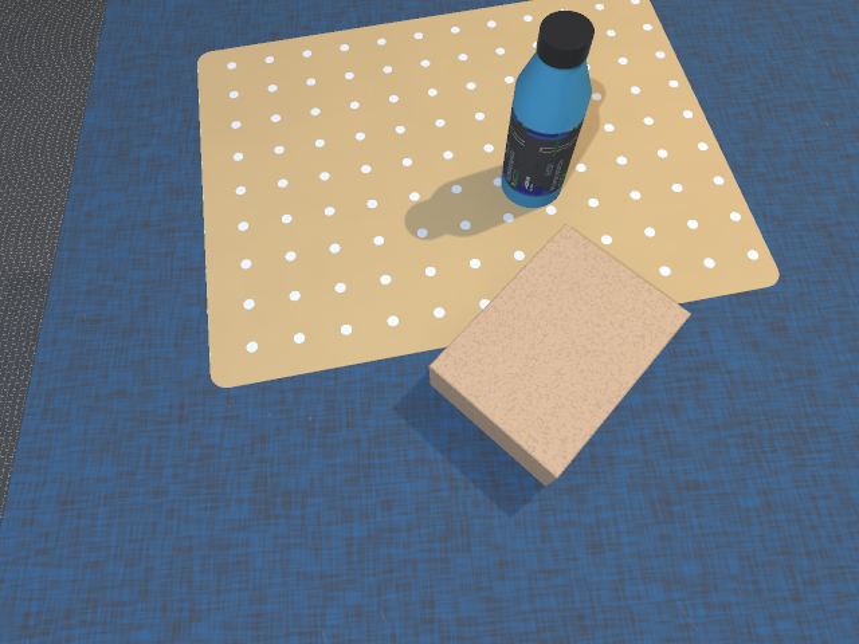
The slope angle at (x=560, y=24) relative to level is 0 deg.
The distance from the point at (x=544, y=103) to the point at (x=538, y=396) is 0.174 metres.
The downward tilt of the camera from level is 68 deg.
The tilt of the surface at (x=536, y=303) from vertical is 90 deg.
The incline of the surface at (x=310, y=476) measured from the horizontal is 0 deg.
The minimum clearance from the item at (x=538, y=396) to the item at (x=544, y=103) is 0.041 metres.
